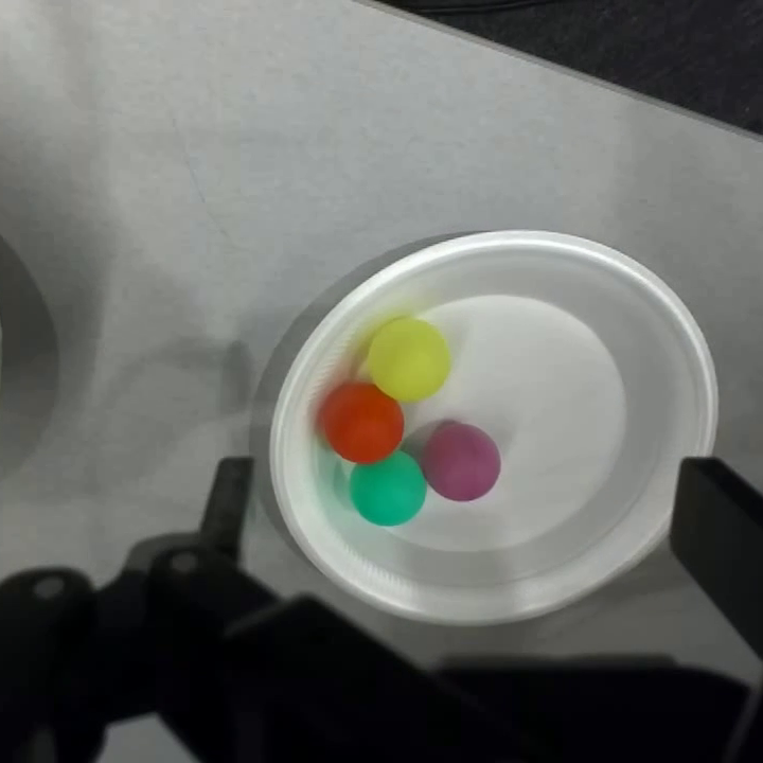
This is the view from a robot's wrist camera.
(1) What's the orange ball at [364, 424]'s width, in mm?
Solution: I'd estimate 43 millimetres.
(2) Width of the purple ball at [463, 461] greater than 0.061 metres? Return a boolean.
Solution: false
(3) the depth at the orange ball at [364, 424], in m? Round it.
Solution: Roughly 0.37 metres.
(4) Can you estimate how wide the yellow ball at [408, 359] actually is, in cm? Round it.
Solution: Something like 4 centimetres.
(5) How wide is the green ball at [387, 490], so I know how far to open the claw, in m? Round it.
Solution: roughly 0.04 metres
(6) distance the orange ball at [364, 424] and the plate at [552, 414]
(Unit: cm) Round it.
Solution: It's about 11 centimetres.
